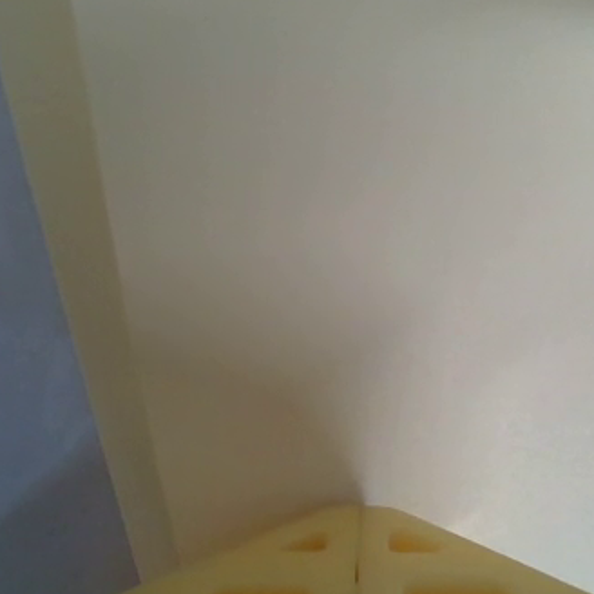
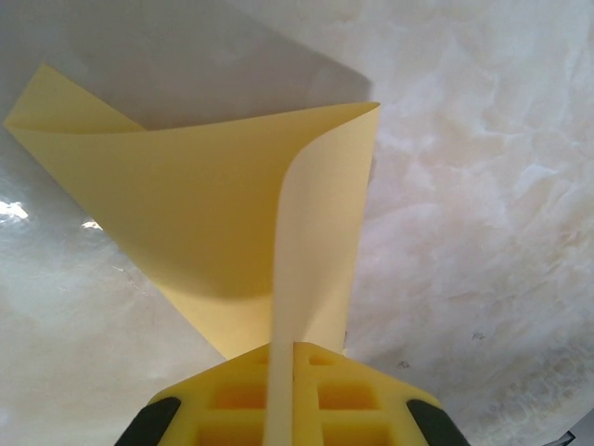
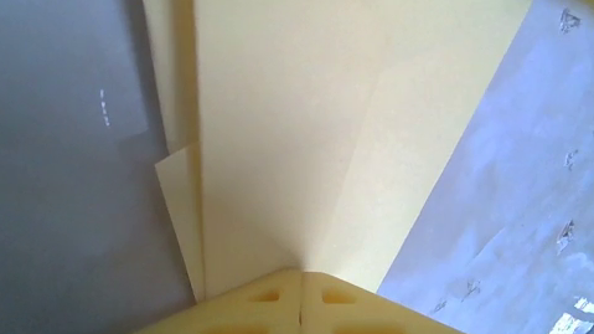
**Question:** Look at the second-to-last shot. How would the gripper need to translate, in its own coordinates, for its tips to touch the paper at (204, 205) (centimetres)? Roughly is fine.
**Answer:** left by 2 cm, then up by 4 cm, then forward by 1 cm

